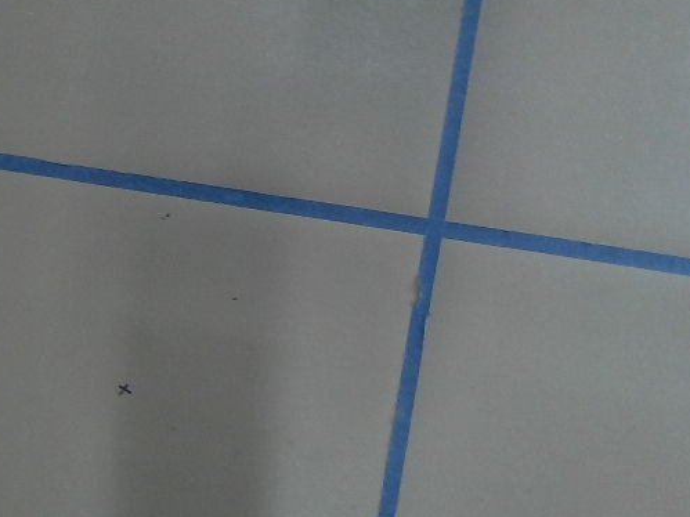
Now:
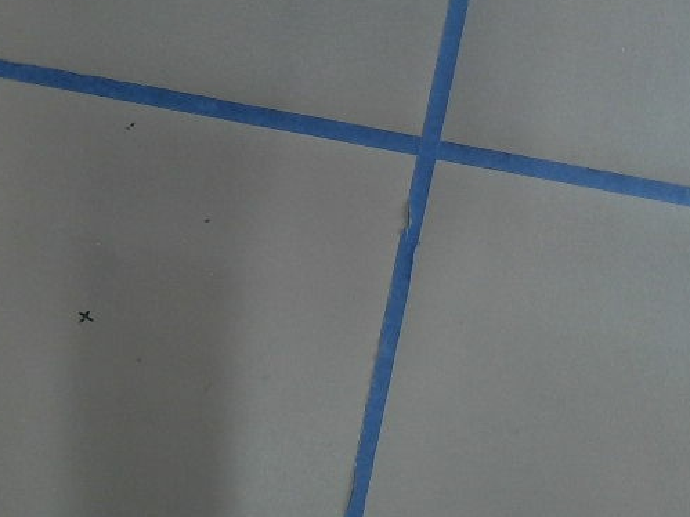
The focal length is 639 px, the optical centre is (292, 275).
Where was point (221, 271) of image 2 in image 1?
[249, 344]
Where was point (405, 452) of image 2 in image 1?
[425, 512]
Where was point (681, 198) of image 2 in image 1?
[670, 267]
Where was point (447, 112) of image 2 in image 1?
[449, 196]
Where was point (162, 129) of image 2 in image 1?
[194, 218]
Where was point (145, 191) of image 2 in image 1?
[179, 273]
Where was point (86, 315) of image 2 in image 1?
[125, 388]
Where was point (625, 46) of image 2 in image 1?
[609, 132]
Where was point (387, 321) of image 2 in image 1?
[403, 387]
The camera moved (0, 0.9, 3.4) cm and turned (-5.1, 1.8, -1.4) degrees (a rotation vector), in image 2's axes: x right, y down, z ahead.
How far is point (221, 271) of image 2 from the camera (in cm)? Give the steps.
Match in image 1: (249, 344)
Lens distortion: small
Without the rotation = (249, 344) rotated by (5.1, -1.8, 1.4) degrees = (228, 286)
Disparity in y = 286 - 271 = 15 px
Pixels from centre = 286 - 275 = 11 px
Depth = (focal length · move down - pixels from centre · move ahead) / disparity = (639 · 0.9 - 11 · 3.4) / 15 = (575.1 - 37.4) / 15 = 537.7 / 15 = 35.8 cm
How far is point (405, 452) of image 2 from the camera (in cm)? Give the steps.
Match in image 1: (425, 512)
Lens distortion: small
Without the rotation = (425, 512) rotated by (5.1, -1.8, 1.4) degrees = (396, 451)
Disparity in x = 396 - 405 = -9 px, too small to triangulate
Depth by eye ≈ 35.7 cm
